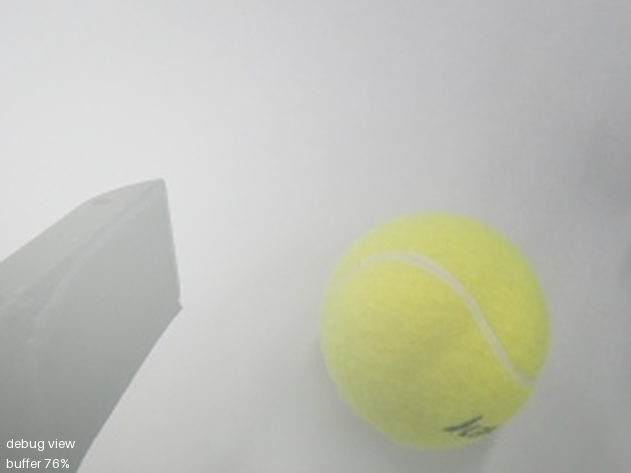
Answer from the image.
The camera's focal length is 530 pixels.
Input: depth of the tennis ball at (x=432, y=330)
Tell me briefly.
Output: It's roughly 0.127 meters from the lens.
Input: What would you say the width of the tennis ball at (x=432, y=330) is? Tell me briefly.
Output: I'd say 0.062 meters.
